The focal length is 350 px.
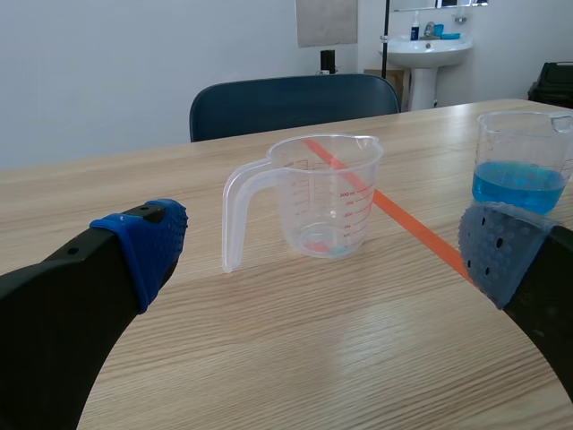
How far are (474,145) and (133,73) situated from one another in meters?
0.970

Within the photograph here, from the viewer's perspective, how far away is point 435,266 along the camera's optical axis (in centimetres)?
28.7

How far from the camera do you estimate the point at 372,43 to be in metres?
2.389

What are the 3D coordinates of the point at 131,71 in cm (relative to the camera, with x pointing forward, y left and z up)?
(104.1, 47.3, 44.8)

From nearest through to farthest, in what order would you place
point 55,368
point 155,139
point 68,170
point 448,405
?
point 55,368 < point 448,405 < point 68,170 < point 155,139

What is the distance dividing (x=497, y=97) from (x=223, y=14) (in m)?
2.012

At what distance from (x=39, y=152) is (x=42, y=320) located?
1.039 meters

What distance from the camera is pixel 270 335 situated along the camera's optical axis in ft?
0.763

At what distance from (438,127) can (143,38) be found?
907 mm

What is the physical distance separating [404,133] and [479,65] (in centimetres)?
221.3

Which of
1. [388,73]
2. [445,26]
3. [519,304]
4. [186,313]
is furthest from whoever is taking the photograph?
[388,73]

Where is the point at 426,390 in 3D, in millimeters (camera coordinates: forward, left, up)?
(193, -76, -93)

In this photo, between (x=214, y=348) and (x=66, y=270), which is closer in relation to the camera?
(x=66, y=270)

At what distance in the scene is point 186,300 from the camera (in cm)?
26.7

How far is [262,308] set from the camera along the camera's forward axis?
0.255 m

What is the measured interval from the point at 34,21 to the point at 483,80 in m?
2.507

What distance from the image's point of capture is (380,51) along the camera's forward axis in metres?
2.441

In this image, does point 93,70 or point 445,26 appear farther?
point 445,26

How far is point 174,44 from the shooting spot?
45.02 inches

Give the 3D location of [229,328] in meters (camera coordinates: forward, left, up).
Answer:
(0.240, 0.041, -0.073)

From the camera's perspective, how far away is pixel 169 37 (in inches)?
44.28

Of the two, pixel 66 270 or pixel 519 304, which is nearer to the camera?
pixel 66 270

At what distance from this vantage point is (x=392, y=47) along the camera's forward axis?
2268 mm
